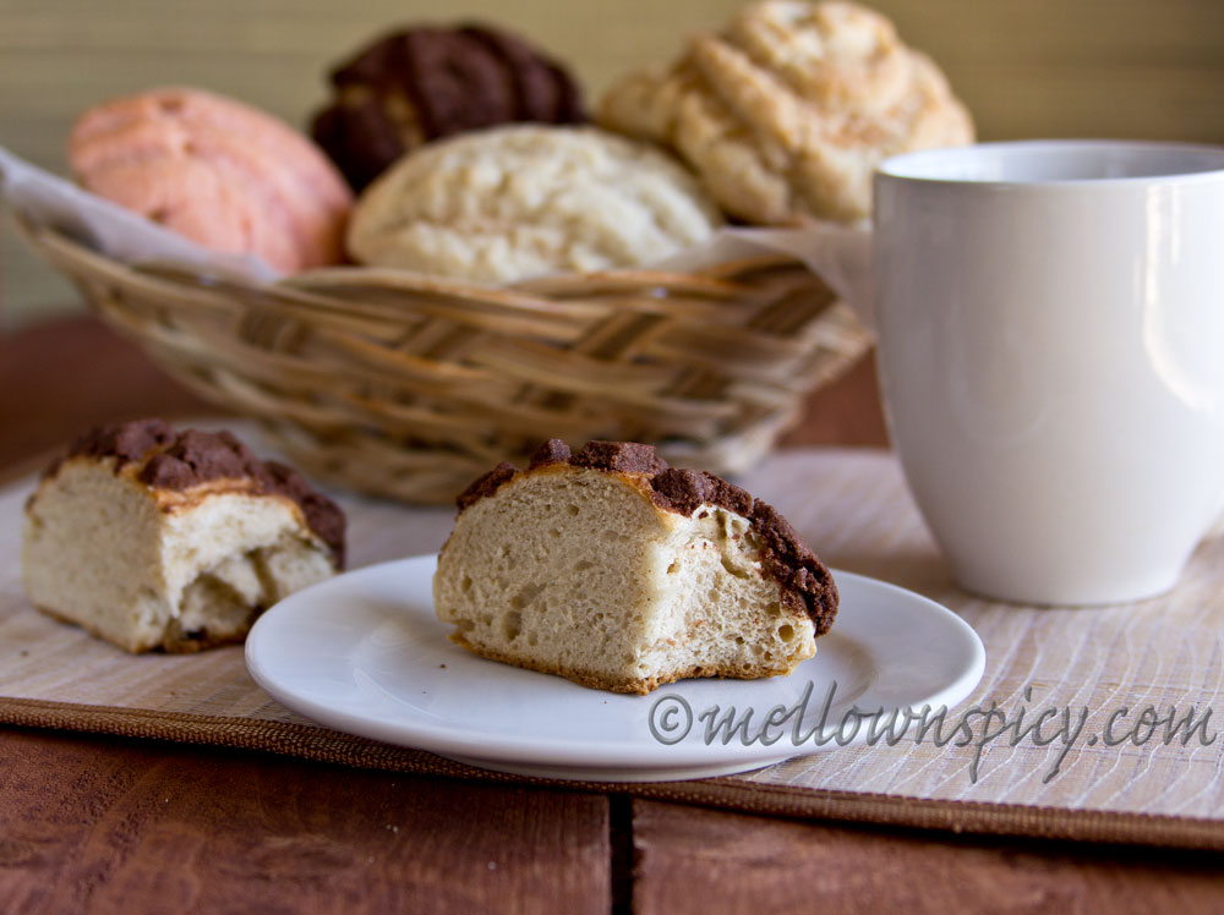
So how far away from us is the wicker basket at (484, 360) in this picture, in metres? I'd estimate 0.596 metres.
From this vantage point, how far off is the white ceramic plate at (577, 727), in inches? I'd say 17.2 inches.
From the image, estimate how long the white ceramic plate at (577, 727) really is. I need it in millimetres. Maybe 164 millimetres.
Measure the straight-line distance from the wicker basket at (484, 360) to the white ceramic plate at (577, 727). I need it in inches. I'd say 7.2 inches.
